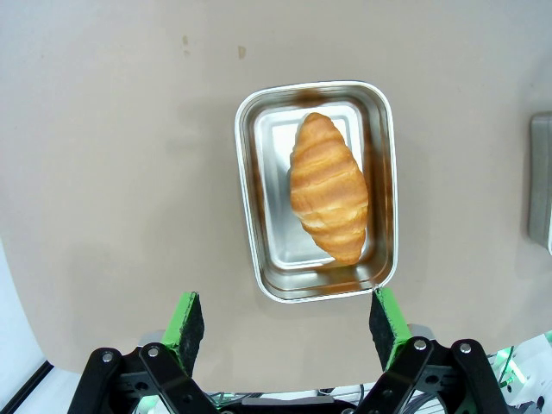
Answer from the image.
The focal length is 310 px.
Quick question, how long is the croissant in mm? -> 125
